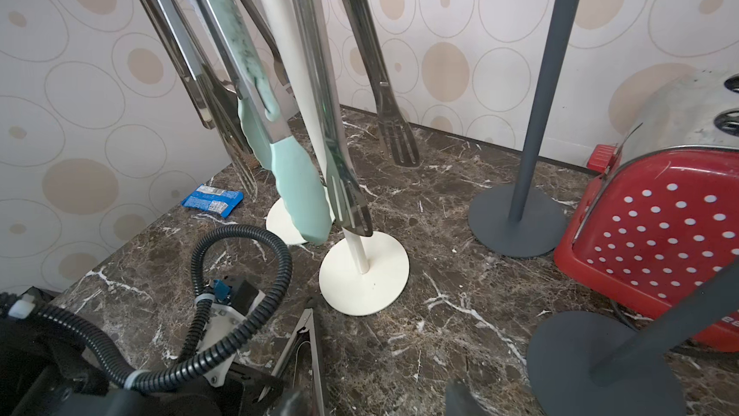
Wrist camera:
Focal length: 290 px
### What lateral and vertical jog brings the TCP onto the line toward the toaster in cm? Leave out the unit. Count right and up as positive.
(25.4, 1.0)

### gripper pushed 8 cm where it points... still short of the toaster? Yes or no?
Yes

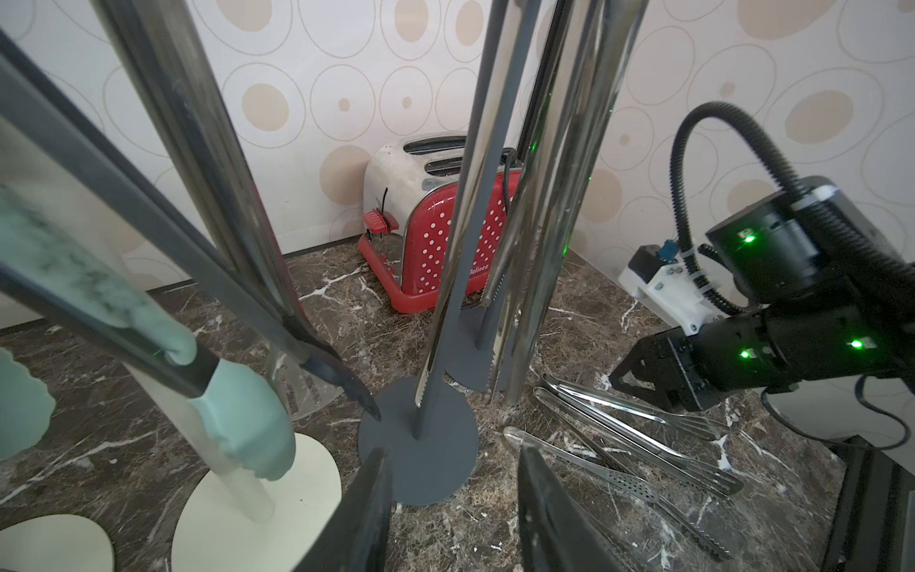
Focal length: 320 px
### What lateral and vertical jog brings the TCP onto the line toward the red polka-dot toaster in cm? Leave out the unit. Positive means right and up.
(-5.1, 2.6)

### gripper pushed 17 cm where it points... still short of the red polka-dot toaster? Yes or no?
Yes

